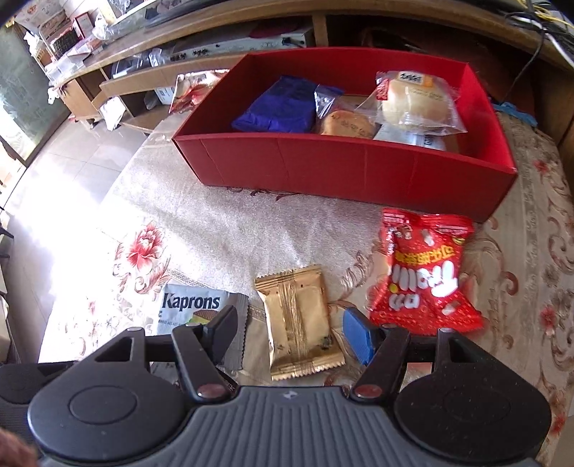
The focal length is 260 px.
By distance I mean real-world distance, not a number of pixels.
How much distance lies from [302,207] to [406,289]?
0.371 ft

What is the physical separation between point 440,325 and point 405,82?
18.4 centimetres

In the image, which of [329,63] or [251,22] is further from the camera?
[251,22]

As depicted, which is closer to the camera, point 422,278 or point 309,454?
point 309,454

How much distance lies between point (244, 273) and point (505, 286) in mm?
216

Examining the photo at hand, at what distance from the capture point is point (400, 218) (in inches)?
7.79

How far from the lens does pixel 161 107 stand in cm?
68.3

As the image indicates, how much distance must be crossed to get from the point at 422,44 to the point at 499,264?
13.10 inches

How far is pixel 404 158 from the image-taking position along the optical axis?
0.526ft

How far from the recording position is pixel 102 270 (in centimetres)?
24.8

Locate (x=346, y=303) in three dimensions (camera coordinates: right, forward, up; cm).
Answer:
(4.2, 18.8, -3.8)

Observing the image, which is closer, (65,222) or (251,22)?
(251,22)

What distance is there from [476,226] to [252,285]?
19.7 centimetres

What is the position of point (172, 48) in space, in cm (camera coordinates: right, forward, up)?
(-24.3, 40.1, 42.0)

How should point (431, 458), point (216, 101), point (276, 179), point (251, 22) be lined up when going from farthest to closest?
1. point (251, 22)
2. point (216, 101)
3. point (276, 179)
4. point (431, 458)

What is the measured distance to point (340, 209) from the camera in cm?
22.3

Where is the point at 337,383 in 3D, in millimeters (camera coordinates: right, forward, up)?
(33, 164, -91)

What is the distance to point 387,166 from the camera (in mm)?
173

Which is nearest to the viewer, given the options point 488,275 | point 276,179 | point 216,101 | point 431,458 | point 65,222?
point 431,458

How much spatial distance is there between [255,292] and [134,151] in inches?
37.24

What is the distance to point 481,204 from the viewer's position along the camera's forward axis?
16.8 cm

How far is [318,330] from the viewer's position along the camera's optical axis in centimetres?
17.5

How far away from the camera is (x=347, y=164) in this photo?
18.4cm
